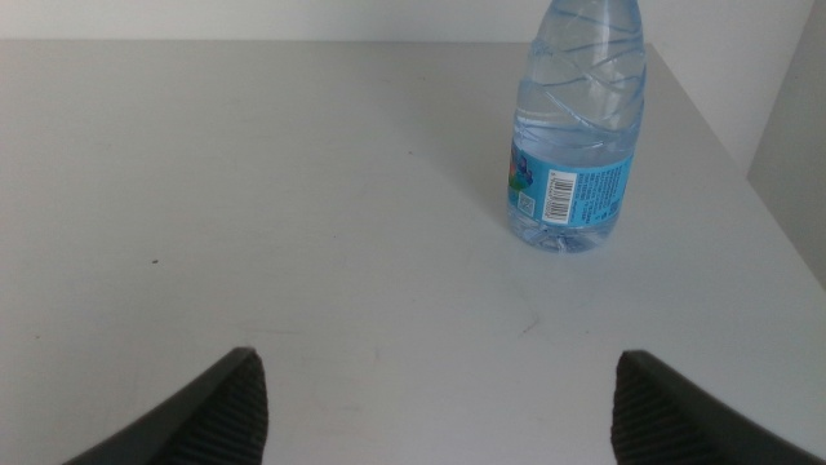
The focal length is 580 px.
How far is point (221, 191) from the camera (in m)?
0.395
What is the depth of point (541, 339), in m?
0.297
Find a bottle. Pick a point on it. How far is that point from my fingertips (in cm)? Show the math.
Where the fingertips would meet: at (445, 386), depth ≈ 11.9 cm
Bottle: at (577, 123), depth ≈ 29.3 cm
Ahead = object depth - fingertip depth = 29.3 - 11.9 = 17.4 cm
Right of the fingertips ≈ 7.6 cm
Down from the fingertips ≈ -8.5 cm
Total distance = sqrt(ahead^2 + right^2 + down^2) = sqrt(17.4^2 + 7.6^2 + (-8.5)^2) = 20.8 cm
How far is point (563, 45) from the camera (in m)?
0.281
